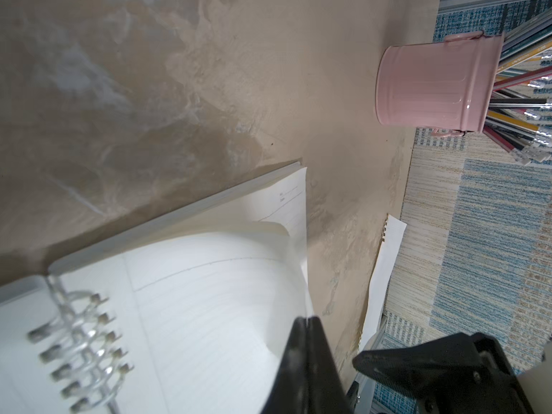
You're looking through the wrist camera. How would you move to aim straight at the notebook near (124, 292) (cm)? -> Left: 7.9cm and up: 0.7cm
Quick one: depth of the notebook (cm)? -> 10.2cm
